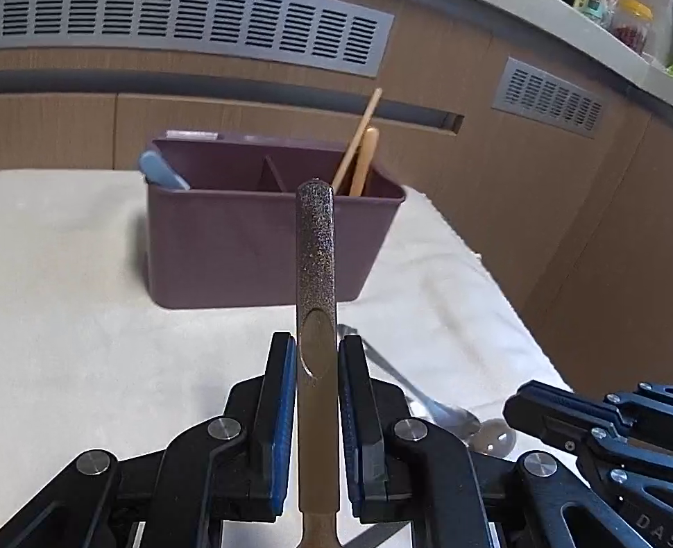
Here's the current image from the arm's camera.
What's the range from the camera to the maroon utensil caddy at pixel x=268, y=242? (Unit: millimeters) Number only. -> 280
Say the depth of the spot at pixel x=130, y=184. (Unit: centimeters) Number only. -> 39.5
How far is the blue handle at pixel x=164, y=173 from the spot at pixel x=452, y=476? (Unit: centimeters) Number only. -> 22.1
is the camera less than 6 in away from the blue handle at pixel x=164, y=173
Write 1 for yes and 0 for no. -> 0
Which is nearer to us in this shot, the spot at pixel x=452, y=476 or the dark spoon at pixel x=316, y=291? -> spot at pixel x=452, y=476
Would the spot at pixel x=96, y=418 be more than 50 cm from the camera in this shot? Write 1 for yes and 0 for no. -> 0
